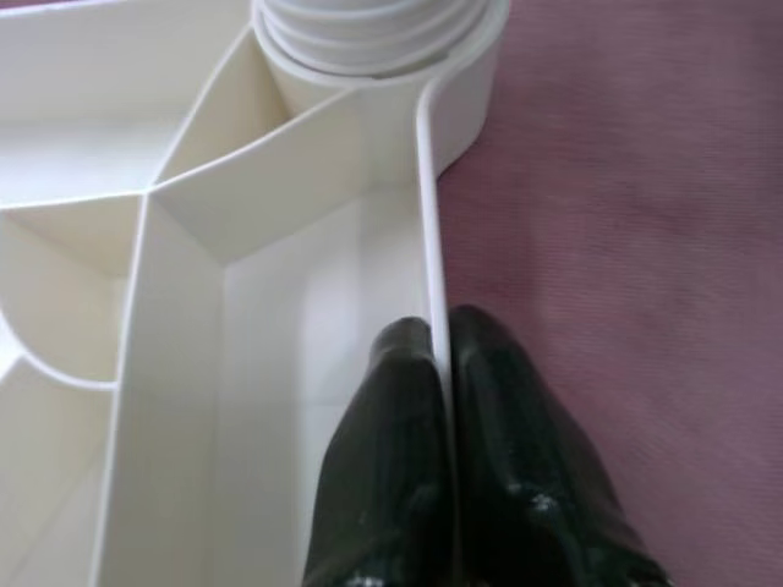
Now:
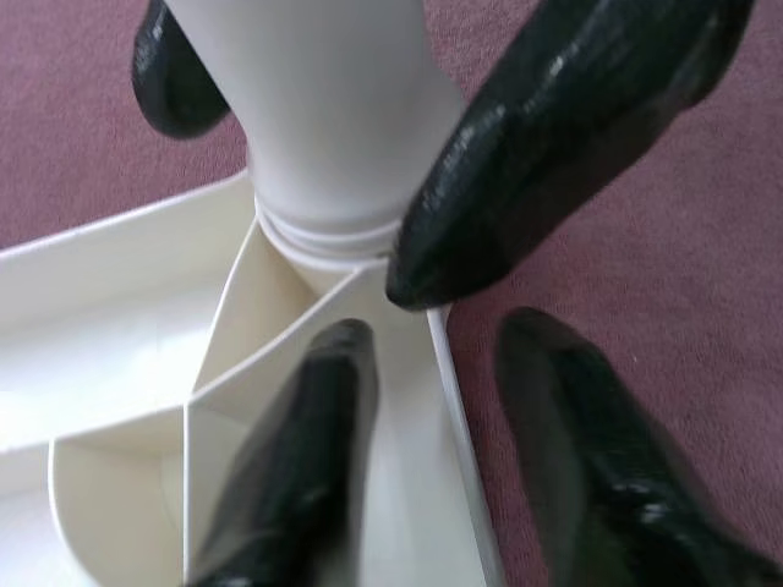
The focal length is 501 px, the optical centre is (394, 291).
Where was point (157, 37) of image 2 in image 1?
out of view
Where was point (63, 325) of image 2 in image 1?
out of view
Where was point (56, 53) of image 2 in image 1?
out of view
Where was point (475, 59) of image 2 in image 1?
out of view
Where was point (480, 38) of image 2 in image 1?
out of view
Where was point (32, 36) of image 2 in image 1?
out of view
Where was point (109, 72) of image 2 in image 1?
out of view
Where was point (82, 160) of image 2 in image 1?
out of view
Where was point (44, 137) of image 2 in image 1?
out of view
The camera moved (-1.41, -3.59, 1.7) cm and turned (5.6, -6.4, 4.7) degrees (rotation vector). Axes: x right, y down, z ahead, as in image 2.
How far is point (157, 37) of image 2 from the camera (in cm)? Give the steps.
Same point in image 1: out of view, so can't triangulate
Estimated depth ≈ 10.4 cm
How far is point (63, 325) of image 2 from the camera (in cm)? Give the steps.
Same point in image 1: out of view, so can't triangulate
Estimated depth ≈ 20.6 cm
